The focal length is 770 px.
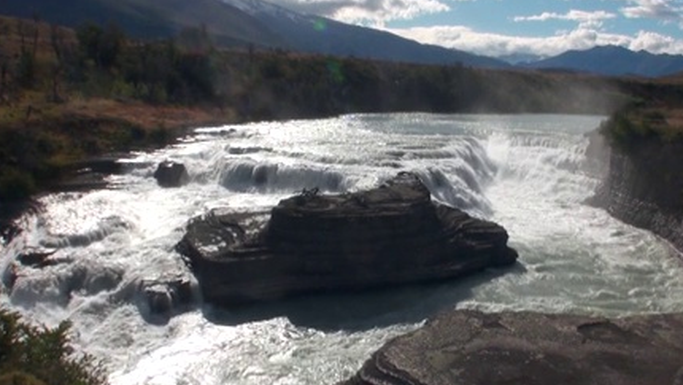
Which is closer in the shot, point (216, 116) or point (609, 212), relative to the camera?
point (609, 212)

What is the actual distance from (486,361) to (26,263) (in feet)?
56.2

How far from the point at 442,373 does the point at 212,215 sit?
49.1ft

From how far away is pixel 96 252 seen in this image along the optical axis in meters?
27.7

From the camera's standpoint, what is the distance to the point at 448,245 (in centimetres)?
2755

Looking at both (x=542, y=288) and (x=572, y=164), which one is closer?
(x=542, y=288)

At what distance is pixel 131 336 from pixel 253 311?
388 centimetres

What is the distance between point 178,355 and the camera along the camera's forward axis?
2101cm

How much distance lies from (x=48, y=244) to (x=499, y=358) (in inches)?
707

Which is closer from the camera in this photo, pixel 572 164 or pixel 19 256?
pixel 19 256

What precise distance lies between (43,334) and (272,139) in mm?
37608

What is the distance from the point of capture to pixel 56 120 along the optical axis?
4513 centimetres

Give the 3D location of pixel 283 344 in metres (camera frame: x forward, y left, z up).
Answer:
(21.62, 1.63, -4.28)

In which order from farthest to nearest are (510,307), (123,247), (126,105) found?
(126,105)
(123,247)
(510,307)

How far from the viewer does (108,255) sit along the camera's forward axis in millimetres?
27379

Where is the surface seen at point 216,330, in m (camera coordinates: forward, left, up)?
(22.89, 3.71, -4.09)

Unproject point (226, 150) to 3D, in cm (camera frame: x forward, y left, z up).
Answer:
(4318, 644, 235)

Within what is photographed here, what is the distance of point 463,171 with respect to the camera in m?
40.5

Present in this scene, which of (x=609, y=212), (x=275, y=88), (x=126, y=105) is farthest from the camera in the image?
(x=275, y=88)

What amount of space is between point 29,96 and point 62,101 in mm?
2483

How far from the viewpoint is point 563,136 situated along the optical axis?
1965 inches

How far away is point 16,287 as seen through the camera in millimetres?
24977

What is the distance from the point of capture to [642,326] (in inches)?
756
